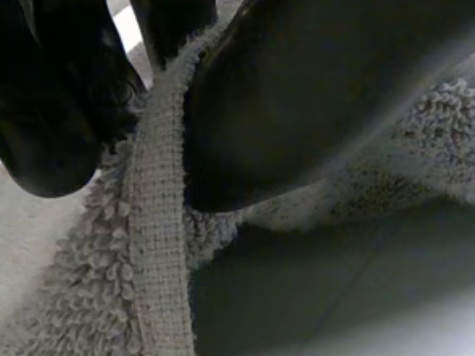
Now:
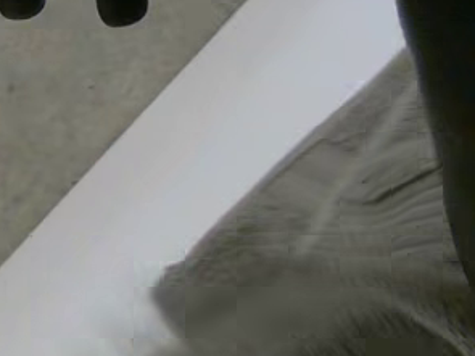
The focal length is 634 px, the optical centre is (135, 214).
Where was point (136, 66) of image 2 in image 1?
out of view
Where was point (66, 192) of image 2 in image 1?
out of view
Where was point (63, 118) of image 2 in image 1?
out of view
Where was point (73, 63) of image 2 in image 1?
out of view
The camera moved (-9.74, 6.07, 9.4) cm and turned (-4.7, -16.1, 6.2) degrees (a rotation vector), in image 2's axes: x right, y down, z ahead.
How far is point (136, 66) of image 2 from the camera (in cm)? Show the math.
Same point in image 1: out of view, so can't triangulate
Depth by eye ≈ 57.9 cm
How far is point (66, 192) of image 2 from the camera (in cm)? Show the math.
Same point in image 1: out of view, so can't triangulate
Depth by eye ≈ 57.2 cm
